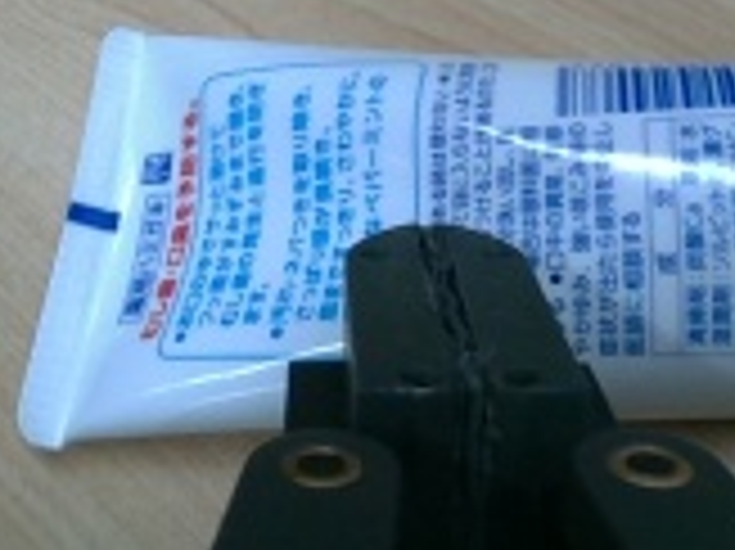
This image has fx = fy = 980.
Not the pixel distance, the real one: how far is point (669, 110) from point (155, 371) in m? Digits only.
0.071

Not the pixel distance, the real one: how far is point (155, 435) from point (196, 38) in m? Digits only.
0.060

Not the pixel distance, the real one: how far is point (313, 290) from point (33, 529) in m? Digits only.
0.051

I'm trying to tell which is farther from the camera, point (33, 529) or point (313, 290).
point (33, 529)

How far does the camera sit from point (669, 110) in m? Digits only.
0.118

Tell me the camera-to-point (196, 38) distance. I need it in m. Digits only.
0.147

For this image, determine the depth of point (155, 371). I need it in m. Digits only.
0.124

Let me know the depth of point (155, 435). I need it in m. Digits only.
0.126

